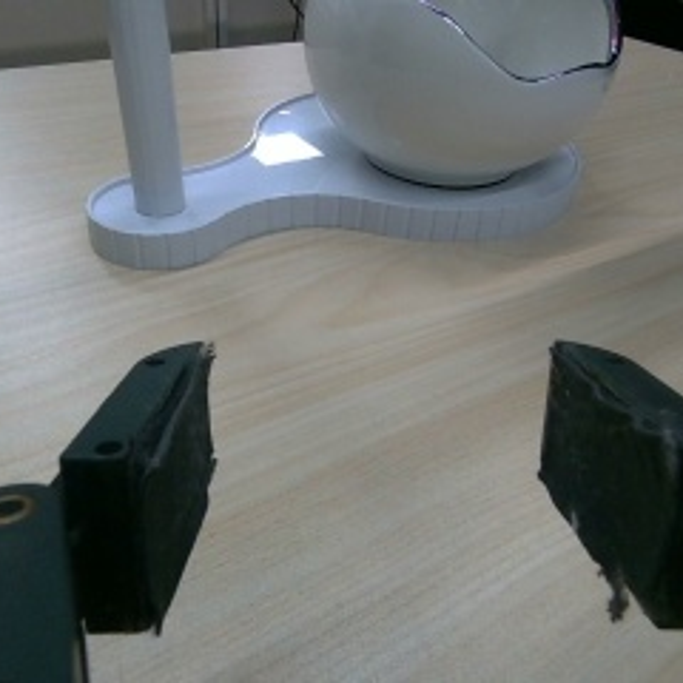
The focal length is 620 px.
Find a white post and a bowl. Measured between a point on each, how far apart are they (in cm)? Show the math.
White post: at (140, 35), depth ≈ 20.7 cm
Bowl: at (462, 83), depth ≈ 22.4 cm
Difference in the image plane ≈ 11.2 cm
Depth difference = 22.4 - 20.7 = 1.7 cm
Straight-line distance = √(difference in the image plane² + depth difference²) = √(11.2² + 1.7²) = 11.3 cm
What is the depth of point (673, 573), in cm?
7.1
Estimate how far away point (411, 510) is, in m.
0.160
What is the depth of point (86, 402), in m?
0.182
